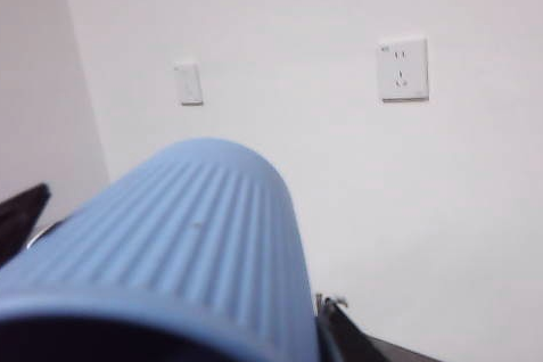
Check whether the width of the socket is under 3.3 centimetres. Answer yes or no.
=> no
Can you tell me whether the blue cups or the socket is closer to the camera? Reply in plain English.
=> The blue cups is closer to the camera.
